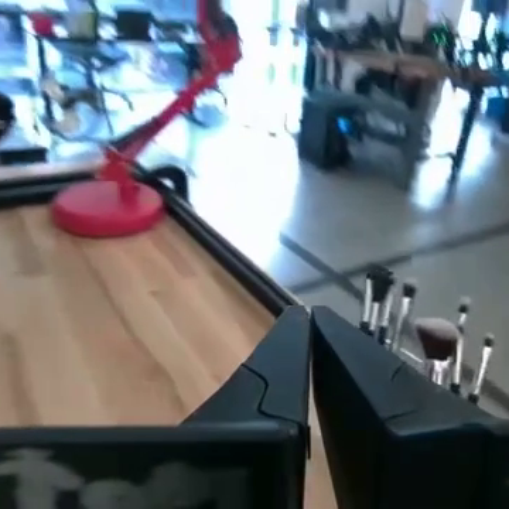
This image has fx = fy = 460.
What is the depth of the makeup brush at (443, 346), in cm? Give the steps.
Physical span ≈ 2.0 cm
Endpoints: (425, 353), (457, 342)
Apparent span = √((457 - 425)² + (353 - 342)²) = 34 px
Depth = focal length × physical span / apparent span = 460 × 2.0 / 34 = 27.1 cm
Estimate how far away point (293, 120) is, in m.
4.600
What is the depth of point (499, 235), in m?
2.773
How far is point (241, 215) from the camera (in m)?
2.747
